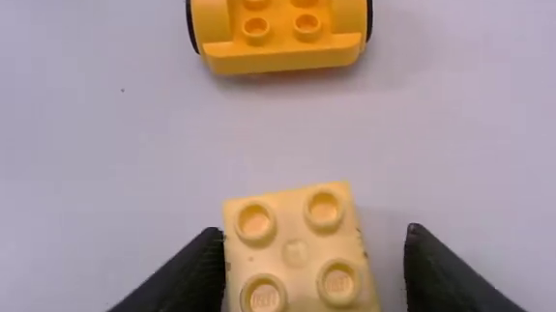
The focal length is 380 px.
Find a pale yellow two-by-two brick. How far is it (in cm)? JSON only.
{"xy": [295, 268], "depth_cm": 8.3}
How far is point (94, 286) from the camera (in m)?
0.100
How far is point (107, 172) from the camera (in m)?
0.118
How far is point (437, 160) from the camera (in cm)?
12.0
